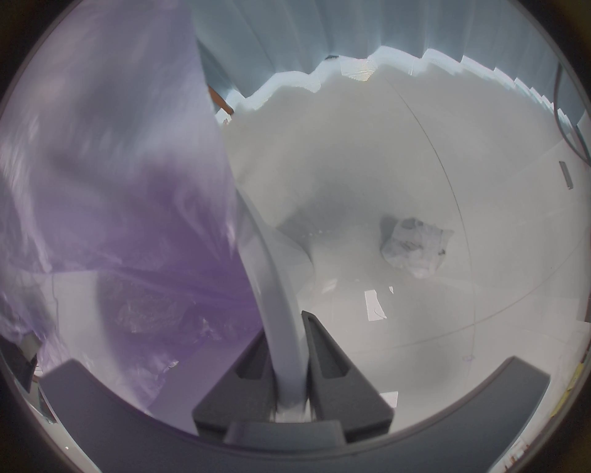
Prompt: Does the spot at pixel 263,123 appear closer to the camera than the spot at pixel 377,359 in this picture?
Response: no

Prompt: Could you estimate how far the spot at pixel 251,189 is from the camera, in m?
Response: I'd say 0.379 m.

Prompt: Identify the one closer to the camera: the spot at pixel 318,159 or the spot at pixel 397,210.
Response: That's the spot at pixel 397,210.

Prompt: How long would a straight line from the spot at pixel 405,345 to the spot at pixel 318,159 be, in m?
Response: About 0.422 m apart.

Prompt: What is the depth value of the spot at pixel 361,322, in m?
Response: Close to 0.266 m.

